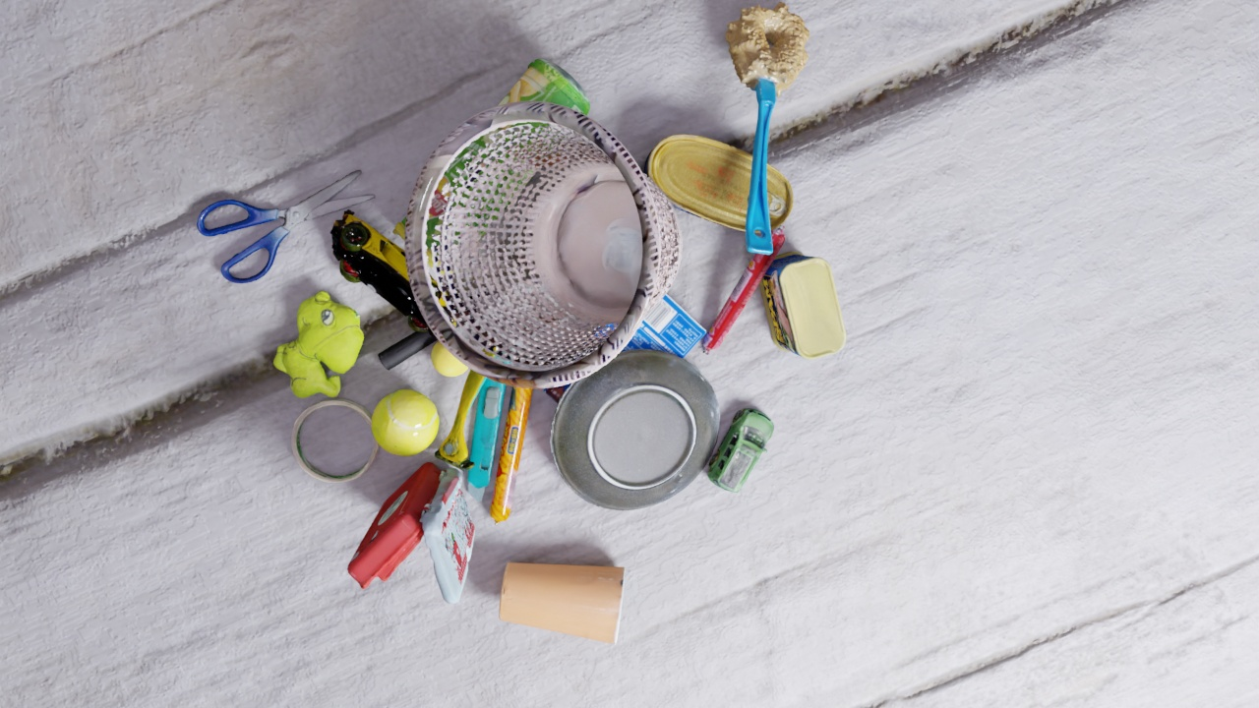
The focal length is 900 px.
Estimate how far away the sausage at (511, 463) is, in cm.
92.6
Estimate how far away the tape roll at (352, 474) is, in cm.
91.4
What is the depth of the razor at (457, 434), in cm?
90.6
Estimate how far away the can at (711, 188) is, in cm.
89.0
